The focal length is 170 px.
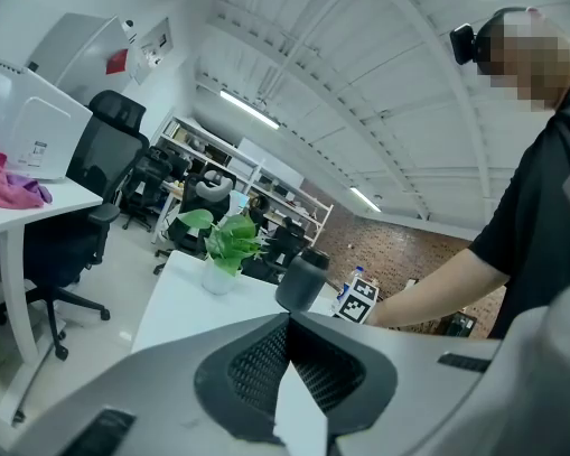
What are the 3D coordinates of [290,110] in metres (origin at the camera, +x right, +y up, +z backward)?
(0.106, 2.175, -2.750)

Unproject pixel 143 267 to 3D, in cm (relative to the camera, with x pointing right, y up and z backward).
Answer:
(-144.5, -40.4, -141.2)

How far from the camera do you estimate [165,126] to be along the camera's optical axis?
237.7cm

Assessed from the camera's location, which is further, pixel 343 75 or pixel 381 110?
pixel 381 110

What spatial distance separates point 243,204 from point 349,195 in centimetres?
321.8

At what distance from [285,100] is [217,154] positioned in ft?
7.985

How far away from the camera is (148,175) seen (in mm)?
1819

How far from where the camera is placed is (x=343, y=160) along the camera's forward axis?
355.2 centimetres

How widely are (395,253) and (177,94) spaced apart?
5689mm

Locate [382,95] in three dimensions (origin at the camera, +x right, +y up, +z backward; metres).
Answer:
(1.219, 1.651, -1.618)

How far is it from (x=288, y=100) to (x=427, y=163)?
2.554 m

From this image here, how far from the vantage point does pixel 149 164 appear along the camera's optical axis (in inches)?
70.94

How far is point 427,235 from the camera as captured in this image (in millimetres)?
3290

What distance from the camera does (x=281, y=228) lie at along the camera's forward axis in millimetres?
2535

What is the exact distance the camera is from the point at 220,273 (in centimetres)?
38.8

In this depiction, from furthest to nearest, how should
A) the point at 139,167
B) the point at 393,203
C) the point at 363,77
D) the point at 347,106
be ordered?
1. the point at 393,203
2. the point at 347,106
3. the point at 139,167
4. the point at 363,77

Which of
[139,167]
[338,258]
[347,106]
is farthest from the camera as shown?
[338,258]

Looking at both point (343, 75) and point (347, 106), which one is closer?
point (343, 75)

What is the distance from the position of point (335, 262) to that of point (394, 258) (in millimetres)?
1711

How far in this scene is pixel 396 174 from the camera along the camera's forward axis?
8.788 ft

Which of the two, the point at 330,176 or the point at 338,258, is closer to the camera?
the point at 330,176

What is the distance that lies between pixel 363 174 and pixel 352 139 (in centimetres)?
113.8

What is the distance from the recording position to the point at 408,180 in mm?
2824
